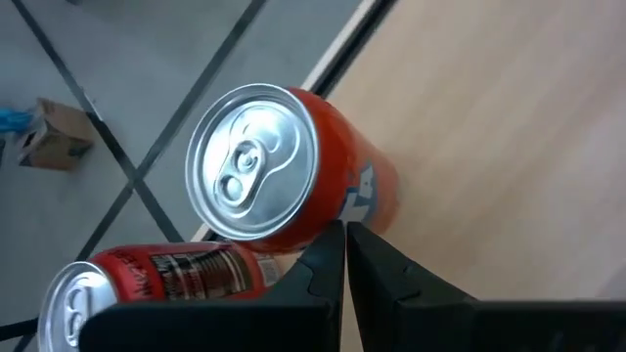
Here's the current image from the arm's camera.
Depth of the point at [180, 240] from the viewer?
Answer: 1438mm
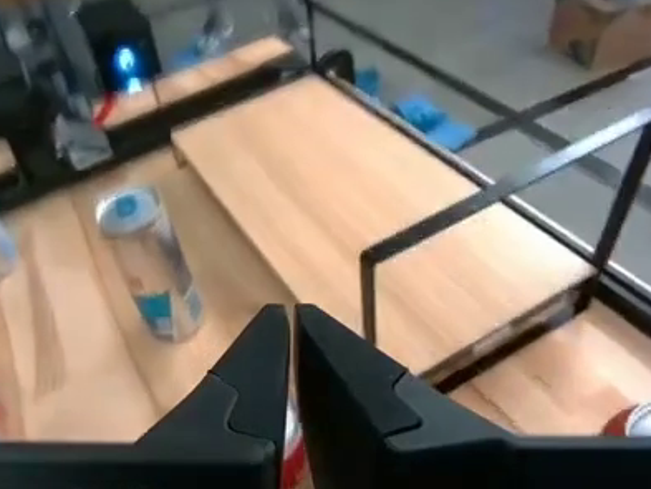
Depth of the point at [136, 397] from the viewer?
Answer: 419mm
